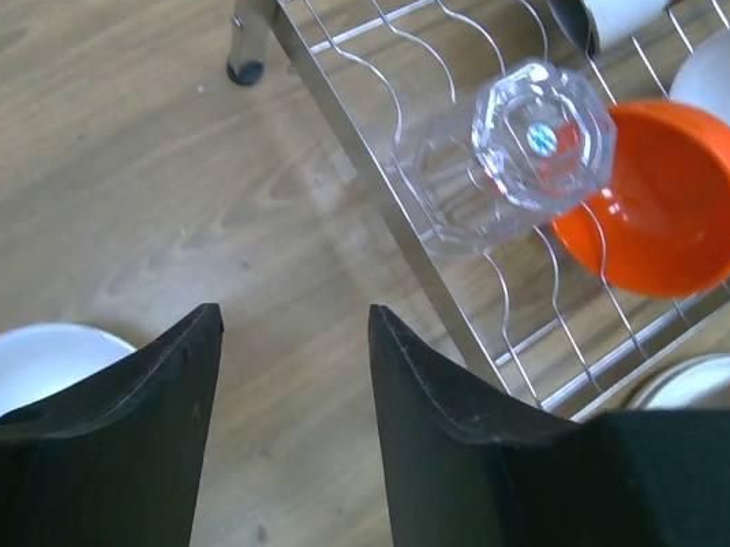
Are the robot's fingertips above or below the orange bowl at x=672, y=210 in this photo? Below.
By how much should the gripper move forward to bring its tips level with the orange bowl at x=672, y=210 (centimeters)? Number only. 11.4
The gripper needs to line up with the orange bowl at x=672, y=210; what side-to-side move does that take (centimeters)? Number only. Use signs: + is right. 19.4
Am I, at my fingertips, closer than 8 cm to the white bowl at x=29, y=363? Nope.
